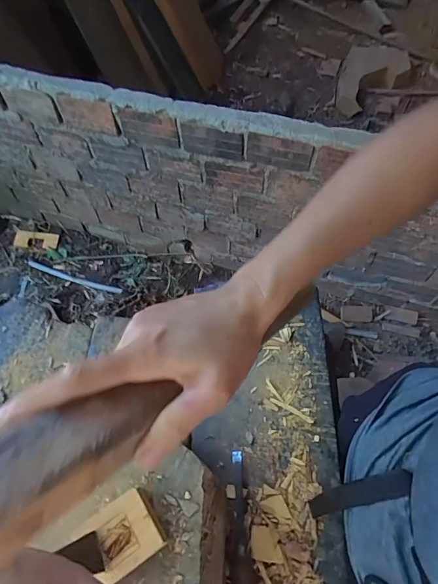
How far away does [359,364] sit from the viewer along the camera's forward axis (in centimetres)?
131.9

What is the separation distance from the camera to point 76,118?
1.108 m

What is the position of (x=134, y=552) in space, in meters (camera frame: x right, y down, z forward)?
(-0.085, 0.262, 0.390)

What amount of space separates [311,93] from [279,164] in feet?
3.681

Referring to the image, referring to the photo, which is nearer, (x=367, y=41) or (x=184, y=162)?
(x=184, y=162)

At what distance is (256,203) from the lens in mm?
1167

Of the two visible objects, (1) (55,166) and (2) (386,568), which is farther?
(1) (55,166)

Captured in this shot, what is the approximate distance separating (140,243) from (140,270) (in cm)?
11.1

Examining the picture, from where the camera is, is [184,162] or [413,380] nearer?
[413,380]

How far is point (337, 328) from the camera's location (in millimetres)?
1288

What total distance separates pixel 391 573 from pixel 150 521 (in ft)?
0.756

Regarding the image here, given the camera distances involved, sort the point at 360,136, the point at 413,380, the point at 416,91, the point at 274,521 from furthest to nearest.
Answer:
the point at 416,91 > the point at 360,136 > the point at 274,521 > the point at 413,380

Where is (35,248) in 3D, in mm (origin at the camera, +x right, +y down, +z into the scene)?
(-747, -177, 1575)

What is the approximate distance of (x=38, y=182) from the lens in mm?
1418

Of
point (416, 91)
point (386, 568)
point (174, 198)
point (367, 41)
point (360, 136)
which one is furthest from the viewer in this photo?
point (367, 41)

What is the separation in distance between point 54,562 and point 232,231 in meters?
1.138

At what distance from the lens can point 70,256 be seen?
157.0cm

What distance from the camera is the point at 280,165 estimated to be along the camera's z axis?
1.022 m

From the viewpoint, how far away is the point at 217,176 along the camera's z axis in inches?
44.43

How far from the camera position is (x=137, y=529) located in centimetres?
39.9

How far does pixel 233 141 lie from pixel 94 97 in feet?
1.292

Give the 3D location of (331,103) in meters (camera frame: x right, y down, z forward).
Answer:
(0.523, -0.880, 1.806)

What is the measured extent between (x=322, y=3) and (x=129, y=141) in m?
1.853
